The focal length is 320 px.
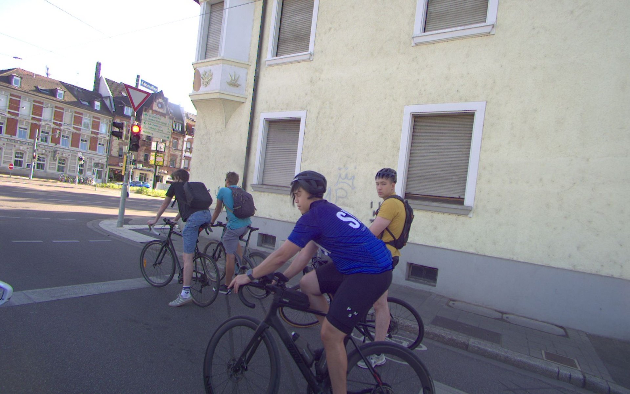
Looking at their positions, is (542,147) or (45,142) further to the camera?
(45,142)

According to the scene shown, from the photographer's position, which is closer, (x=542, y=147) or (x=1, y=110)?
(x=542, y=147)

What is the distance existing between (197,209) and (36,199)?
15.9 m

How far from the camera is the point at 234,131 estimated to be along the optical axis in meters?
9.42

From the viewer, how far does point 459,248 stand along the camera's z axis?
20.2 ft

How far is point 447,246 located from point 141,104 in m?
9.76

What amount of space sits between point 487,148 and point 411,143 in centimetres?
147

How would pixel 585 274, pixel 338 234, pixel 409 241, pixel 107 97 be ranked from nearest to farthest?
pixel 338 234 < pixel 409 241 < pixel 585 274 < pixel 107 97

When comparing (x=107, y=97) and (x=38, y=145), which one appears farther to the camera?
(x=107, y=97)

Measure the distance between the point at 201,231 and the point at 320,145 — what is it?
4.19 m

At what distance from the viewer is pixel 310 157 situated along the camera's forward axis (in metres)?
7.99

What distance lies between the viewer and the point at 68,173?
49891mm

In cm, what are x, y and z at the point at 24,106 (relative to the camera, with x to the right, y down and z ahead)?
(-4055, -1322, 4495)

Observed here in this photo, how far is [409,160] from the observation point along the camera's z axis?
6875 mm

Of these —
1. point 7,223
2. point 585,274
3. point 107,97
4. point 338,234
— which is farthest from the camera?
point 107,97

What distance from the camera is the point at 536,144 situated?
5611 mm

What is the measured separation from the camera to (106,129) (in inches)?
2127

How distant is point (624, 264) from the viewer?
4.94 m

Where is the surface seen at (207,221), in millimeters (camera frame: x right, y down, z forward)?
(-1479, 200, 4396)

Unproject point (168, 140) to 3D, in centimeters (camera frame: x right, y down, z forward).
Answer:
(-507, -215, 1107)

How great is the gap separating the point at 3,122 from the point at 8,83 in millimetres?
5109

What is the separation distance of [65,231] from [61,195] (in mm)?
13764

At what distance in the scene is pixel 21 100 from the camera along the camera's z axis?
4447 centimetres
